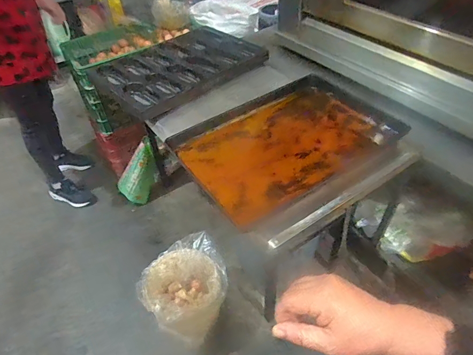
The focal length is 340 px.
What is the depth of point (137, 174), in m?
1.720
